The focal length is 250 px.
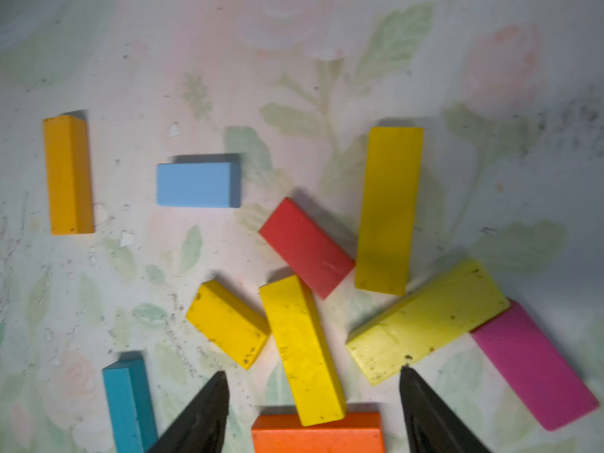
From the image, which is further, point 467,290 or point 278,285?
point 278,285

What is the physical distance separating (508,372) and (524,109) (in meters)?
0.135

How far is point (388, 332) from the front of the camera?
0.489ft

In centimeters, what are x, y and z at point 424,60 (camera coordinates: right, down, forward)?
(7.4, -9.3, 15.4)

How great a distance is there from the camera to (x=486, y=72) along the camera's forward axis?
0.145m

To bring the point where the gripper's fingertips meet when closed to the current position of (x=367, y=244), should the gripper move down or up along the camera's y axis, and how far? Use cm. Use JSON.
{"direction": "up", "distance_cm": 4.3}

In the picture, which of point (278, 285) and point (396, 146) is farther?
point (278, 285)

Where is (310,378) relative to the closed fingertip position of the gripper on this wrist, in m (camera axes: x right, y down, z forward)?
(0.003, 0.040, 0.069)

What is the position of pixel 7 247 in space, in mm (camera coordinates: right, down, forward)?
(-298, 20, 260)

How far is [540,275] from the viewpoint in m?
0.141

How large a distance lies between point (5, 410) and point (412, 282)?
0.420m

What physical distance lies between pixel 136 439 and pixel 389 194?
26.4 cm

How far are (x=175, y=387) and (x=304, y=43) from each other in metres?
0.264

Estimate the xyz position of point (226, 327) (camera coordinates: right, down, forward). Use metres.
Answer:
(-0.053, 0.066, 0.178)

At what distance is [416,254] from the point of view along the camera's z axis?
157 mm

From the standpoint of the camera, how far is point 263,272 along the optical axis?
0.607 ft

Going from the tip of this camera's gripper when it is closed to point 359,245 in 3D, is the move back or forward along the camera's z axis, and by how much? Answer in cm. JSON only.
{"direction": "forward", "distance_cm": 5.8}

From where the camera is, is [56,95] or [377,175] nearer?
[377,175]

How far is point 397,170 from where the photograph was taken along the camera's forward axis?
0.474 feet

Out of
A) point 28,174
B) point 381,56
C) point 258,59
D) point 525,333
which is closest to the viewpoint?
point 525,333

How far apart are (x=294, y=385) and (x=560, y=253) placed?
0.565 feet

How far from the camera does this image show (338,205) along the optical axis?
16.9 centimetres

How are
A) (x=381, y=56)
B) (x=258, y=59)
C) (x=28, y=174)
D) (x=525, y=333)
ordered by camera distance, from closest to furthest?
(x=525, y=333), (x=381, y=56), (x=258, y=59), (x=28, y=174)

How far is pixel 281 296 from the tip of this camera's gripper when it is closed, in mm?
75

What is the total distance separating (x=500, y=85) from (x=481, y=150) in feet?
0.114

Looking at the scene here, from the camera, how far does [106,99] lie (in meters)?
0.219

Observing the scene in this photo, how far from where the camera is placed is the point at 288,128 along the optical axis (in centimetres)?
17.7
